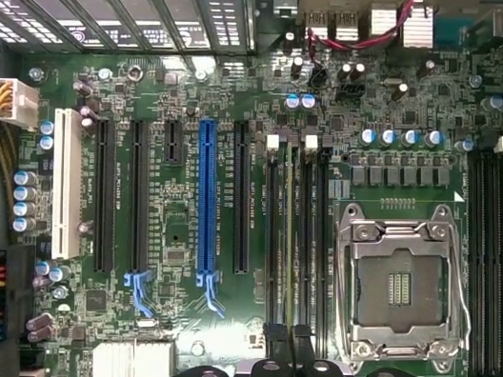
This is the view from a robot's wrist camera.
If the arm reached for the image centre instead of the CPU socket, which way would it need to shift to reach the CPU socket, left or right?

right

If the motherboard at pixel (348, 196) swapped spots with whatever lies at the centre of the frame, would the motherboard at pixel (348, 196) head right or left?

left

